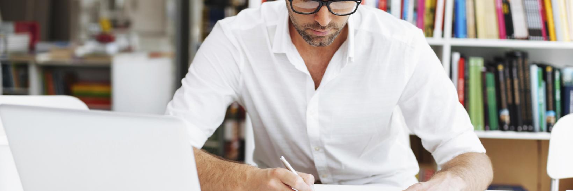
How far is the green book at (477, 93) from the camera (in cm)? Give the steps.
Edge pixels: (475, 56), (476, 130)
Real size: about 31.1 cm
Size in pixels = sqrt((476 - 475)^2 + (130 - 56)^2) = 74 px
Focal length: about 500 px
Depth = focal length * real size / size in pixels = 500 * 31.1 / 74 = 210.1 cm
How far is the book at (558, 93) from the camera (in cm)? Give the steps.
Edge pixels: (557, 68), (557, 119)
Real size: about 21.3 cm
Size in pixels = 119 - 68 = 51 px
Depth = focal length * real size / size in pixels = 500 * 21.3 / 51 = 208.8 cm
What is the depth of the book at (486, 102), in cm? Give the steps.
Edge pixels: (486, 68), (487, 129)
Real size: about 25.9 cm
Size in pixels = sqrt((487 - 486)^2 + (129 - 68)^2) = 61 px
Depth = focal length * real size / size in pixels = 500 * 25.9 / 61 = 212.3 cm
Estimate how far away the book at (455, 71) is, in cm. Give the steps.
Edge pixels: (458, 52), (455, 86)
Real size: about 14.5 cm
Size in pixels = sqrt((458 - 455)^2 + (86 - 52)^2) = 34 px
Depth = focal length * real size / size in pixels = 500 * 14.5 / 34 = 213.2 cm
